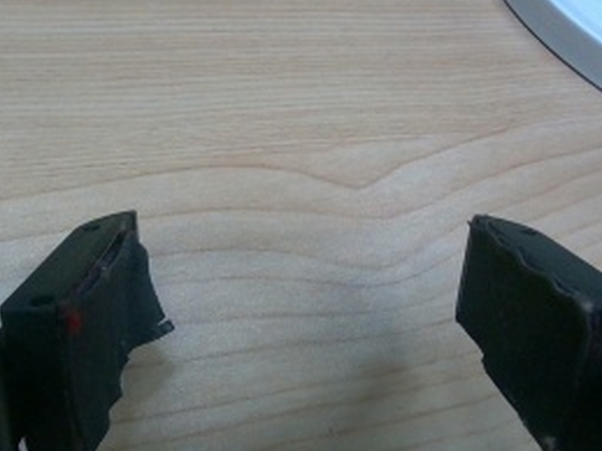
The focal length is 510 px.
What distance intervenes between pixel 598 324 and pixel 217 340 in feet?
0.245

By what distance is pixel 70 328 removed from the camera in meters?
0.061

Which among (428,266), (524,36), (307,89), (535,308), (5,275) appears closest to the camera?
(535,308)

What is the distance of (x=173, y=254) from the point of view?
0.399 feet

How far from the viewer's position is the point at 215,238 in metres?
0.127

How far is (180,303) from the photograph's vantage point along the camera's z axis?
116 millimetres

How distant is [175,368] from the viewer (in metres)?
0.107

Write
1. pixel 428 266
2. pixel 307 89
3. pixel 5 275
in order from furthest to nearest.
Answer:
pixel 307 89 > pixel 428 266 > pixel 5 275

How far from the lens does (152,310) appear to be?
108 millimetres

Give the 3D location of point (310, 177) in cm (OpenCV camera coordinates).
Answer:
(0.2, -1.3, 14.3)

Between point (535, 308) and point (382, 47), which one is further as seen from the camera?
point (382, 47)

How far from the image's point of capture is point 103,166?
131 mm

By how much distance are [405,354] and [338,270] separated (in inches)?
1.00

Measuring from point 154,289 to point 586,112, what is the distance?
15.9cm

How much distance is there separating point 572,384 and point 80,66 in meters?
0.148

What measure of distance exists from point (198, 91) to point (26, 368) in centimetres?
10.9

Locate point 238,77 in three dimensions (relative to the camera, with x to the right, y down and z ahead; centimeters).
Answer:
(-2.0, -4.7, 15.9)

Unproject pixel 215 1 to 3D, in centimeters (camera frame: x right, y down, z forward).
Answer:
(-3.1, -8.0, 17.8)

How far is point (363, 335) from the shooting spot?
4.75 inches

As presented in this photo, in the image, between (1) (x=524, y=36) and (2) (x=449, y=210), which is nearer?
(2) (x=449, y=210)

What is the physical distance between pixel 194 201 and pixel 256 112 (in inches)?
1.49

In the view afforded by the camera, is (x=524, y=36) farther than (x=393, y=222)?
Yes

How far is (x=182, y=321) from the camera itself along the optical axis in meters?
0.113
